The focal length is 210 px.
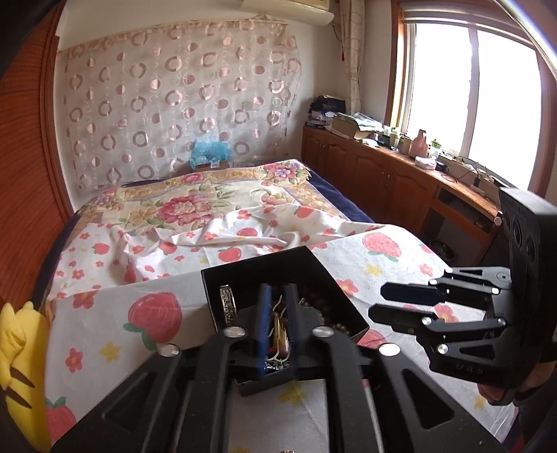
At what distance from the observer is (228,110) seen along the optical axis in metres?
1.674

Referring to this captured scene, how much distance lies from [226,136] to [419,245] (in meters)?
1.894

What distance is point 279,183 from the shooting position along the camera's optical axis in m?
1.241

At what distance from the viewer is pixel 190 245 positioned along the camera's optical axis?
72.4 centimetres

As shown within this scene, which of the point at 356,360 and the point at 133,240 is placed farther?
the point at 133,240

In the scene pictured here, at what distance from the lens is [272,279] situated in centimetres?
25.2

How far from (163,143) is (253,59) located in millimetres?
1116

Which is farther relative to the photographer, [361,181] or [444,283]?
[361,181]

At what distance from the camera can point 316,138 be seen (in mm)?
1921

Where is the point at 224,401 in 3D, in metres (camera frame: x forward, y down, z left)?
(0.045, 0.046, 0.015)

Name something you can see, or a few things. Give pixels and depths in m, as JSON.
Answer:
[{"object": "strawberry-print bedsheet", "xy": [115, 335], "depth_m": 0.184}, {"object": "black rectangular jewelry box", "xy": [278, 296], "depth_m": 0.247}]

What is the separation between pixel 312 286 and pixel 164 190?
1.129m

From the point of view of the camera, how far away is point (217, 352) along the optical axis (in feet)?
0.214

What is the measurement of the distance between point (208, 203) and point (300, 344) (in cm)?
101.7

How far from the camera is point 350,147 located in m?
1.564

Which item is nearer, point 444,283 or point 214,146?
point 444,283

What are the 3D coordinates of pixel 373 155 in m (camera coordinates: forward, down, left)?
(1.384, -0.594, -0.700)

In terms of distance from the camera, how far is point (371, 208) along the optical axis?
1530mm
